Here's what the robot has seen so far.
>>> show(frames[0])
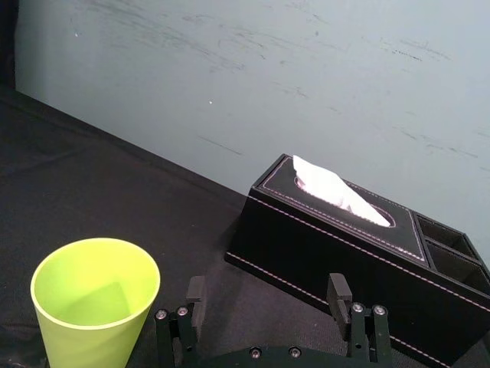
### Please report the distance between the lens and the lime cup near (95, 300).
20.0 centimeters

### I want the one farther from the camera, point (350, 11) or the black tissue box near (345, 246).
Point (350, 11)

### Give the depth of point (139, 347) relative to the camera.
22.0 centimeters

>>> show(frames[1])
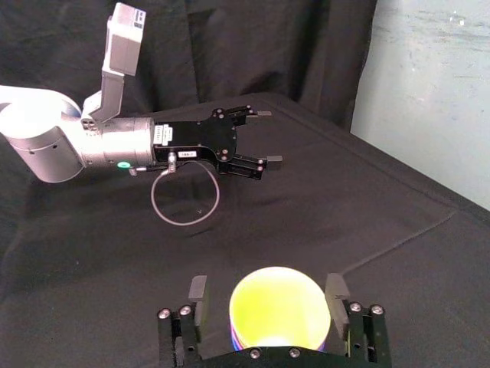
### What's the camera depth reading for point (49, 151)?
31.7 centimeters

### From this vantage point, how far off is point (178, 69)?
75.2 centimeters

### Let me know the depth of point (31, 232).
41.2 centimeters

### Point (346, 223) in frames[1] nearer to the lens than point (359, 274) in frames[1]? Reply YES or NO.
NO

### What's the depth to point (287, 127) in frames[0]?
65.9 centimeters

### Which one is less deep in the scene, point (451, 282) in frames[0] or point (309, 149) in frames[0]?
Point (451, 282) in frames[0]

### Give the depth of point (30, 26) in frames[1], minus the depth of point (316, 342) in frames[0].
33.0 centimeters

